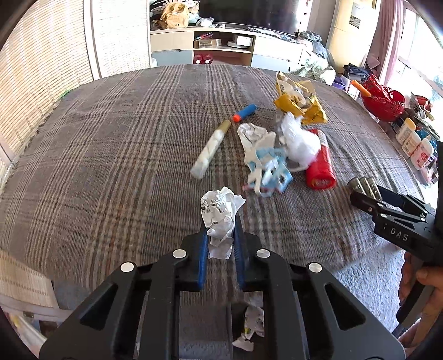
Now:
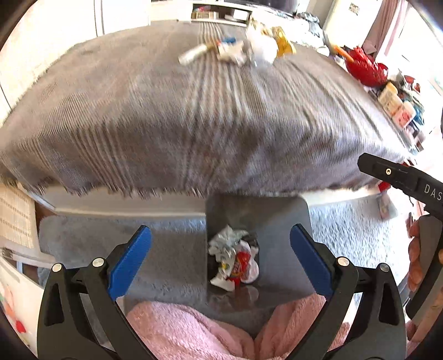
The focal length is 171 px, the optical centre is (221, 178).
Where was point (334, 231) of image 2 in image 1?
[350, 276]
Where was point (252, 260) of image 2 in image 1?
hidden
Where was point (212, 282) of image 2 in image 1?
[234, 343]
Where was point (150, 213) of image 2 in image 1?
hidden
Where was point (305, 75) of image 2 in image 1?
[337, 153]
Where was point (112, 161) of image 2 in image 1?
hidden
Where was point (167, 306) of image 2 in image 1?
out of view
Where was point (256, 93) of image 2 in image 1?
[294, 234]
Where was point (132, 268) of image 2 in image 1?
on the gripper
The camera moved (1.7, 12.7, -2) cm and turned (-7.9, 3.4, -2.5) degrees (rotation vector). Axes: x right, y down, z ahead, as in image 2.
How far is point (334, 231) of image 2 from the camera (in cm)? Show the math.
Match in image 1: (350, 276)
Lens distortion: too large to triangulate
Depth by eye ≈ 53.1 cm
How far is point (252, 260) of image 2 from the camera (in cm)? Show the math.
Match in image 1: hidden, so can't triangulate
Depth by eye ≈ 40.8 cm
